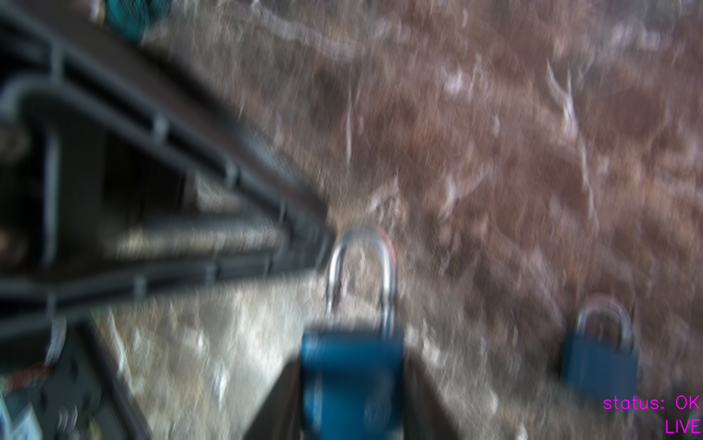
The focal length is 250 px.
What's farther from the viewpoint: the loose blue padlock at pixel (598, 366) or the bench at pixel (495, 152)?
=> the bench
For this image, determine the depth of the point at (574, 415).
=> 197 millimeters
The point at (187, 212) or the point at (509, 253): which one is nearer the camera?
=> the point at (187, 212)
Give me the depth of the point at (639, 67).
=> 248 millimeters
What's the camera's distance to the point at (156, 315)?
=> 265 millimeters
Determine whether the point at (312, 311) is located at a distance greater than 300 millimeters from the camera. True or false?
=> false
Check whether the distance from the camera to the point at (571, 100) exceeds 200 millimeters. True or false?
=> true
